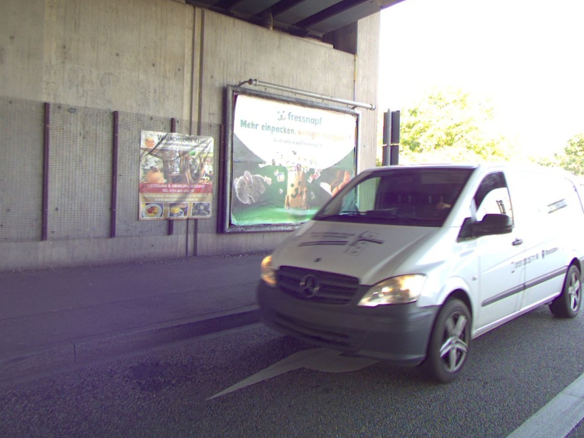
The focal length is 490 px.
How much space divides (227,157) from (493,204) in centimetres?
525

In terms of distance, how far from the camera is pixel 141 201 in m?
8.31

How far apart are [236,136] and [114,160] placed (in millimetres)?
2426

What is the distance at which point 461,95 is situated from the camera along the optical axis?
60955mm

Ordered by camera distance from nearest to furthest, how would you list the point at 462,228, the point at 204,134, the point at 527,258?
the point at 462,228 < the point at 527,258 < the point at 204,134

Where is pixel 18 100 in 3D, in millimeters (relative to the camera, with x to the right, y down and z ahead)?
(-3966, -1654, 6918)

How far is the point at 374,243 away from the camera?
430 cm

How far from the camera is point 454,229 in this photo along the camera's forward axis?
432 cm

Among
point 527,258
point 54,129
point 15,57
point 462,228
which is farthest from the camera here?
point 54,129

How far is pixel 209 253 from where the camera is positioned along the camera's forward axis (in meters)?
9.27

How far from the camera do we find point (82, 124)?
7.56 meters

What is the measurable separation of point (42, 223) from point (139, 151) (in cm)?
188

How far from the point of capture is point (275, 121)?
396 inches

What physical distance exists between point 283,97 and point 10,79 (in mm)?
5107

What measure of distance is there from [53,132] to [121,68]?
1.51 metres

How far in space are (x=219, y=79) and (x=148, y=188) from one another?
2481mm

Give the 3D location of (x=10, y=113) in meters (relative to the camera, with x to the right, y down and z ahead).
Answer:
(-4.04, -1.45, 6.86)

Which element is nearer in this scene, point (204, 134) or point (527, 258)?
point (527, 258)

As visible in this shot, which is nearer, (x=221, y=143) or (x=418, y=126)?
(x=221, y=143)

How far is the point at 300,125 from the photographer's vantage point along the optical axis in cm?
1053

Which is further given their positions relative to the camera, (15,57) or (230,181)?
(230,181)

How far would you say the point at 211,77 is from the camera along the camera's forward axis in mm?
9072

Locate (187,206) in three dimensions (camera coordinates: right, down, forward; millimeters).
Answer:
(-1869, -218, 8776)
